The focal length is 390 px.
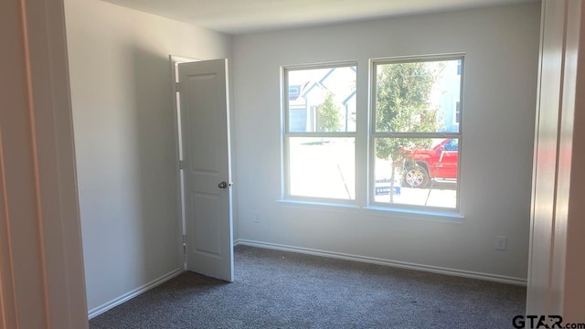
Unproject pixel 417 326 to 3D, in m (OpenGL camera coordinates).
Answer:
(0.92, -1.20, -2.87)

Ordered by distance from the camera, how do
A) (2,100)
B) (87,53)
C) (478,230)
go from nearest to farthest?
(2,100)
(87,53)
(478,230)

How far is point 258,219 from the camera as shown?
468 cm

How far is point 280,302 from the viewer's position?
10.7 feet

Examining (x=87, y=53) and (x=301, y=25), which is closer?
(x=87, y=53)

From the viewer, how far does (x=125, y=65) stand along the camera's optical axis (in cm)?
326

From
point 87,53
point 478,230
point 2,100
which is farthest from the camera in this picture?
point 478,230

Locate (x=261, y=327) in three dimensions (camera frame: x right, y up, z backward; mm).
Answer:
(-226, -1205, -2873)

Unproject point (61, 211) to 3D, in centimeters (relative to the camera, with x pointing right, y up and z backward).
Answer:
(-36, -7, -61)

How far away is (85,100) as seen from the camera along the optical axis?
9.66 feet

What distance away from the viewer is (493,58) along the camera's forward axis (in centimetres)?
344

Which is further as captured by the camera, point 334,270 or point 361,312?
point 334,270

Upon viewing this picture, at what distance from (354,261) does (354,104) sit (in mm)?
1674

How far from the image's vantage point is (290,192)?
4.59m

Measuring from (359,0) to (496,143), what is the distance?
175cm

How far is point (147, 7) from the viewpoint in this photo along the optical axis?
128 inches

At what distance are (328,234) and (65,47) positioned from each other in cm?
388

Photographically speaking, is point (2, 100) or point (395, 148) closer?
point (2, 100)

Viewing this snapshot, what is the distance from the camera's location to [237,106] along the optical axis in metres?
4.60

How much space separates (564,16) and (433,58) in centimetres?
348

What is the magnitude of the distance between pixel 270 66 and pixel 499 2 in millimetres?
2295

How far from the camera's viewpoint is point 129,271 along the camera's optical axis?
3375mm

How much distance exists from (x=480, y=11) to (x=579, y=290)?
142 inches
